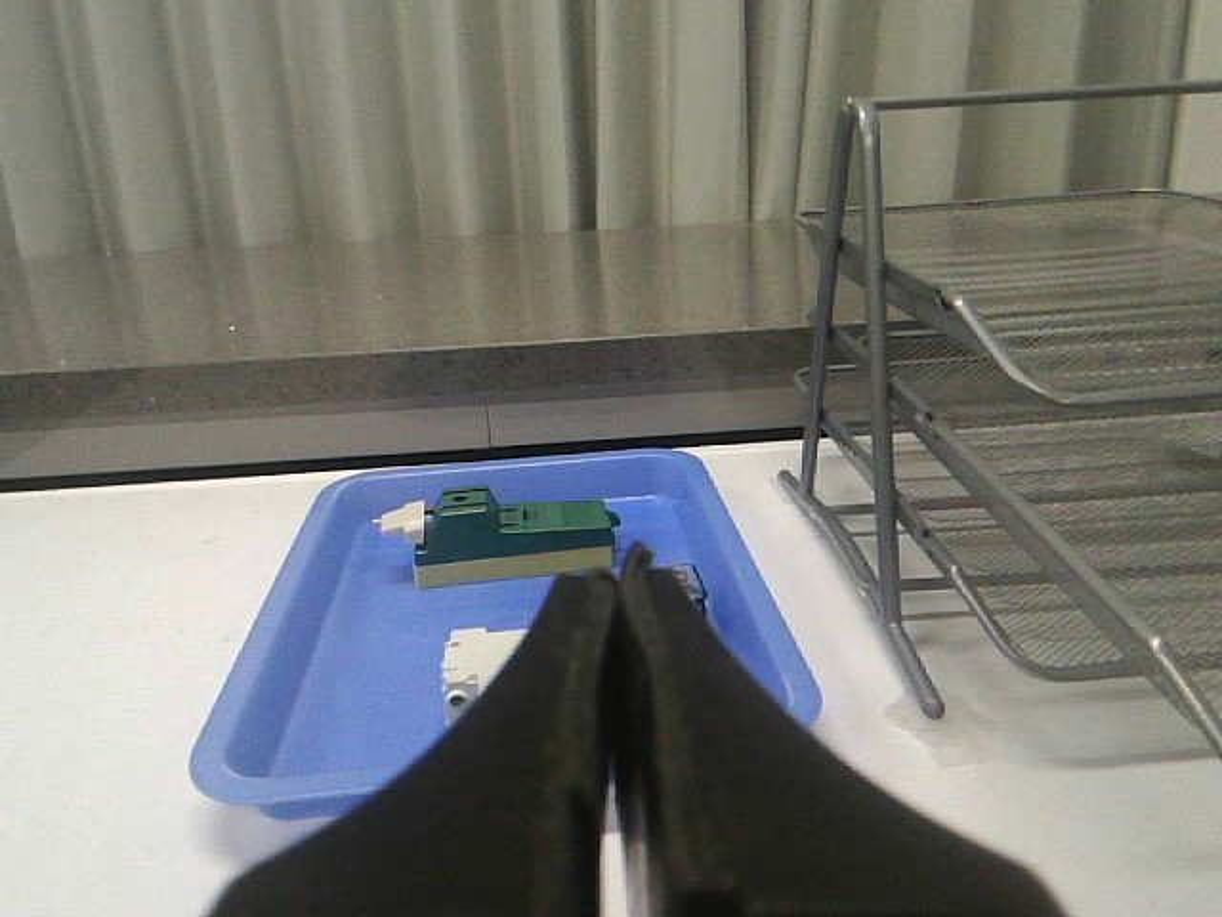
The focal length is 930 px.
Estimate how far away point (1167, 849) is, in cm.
34.8
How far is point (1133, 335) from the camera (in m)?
0.443
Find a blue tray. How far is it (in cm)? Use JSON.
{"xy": [363, 648], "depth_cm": 49.5}
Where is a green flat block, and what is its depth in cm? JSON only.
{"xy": [510, 537], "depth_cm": 55.0}
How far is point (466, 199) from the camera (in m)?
1.171
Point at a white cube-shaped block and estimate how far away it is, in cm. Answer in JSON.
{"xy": [480, 660], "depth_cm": 41.7}
